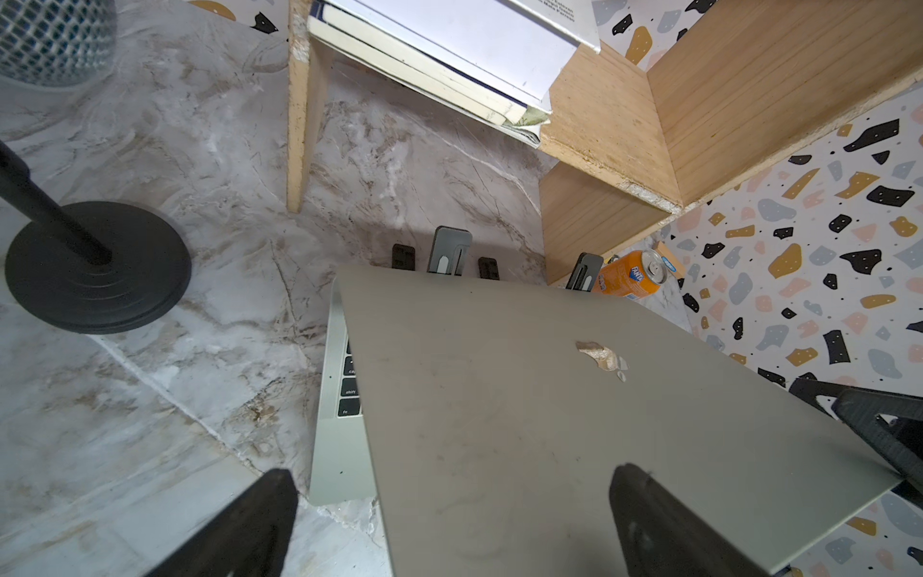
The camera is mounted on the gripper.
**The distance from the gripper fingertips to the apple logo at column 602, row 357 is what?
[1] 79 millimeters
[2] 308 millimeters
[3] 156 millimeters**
3

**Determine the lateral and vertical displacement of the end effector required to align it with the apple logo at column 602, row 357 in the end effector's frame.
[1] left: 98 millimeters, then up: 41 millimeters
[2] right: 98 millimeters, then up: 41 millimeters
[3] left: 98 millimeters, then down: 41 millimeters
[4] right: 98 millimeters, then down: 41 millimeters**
4

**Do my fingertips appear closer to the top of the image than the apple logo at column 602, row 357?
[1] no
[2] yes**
1

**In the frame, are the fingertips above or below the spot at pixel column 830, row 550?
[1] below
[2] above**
2

